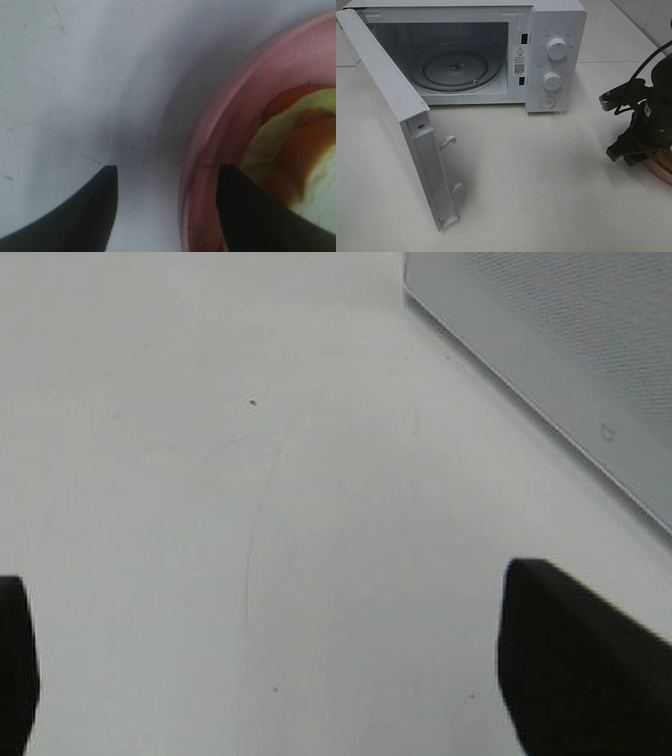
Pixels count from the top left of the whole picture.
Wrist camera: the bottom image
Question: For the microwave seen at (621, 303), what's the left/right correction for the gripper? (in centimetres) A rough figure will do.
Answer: 17 cm to the right

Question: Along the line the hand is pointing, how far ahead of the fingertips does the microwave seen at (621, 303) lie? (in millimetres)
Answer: 268 mm

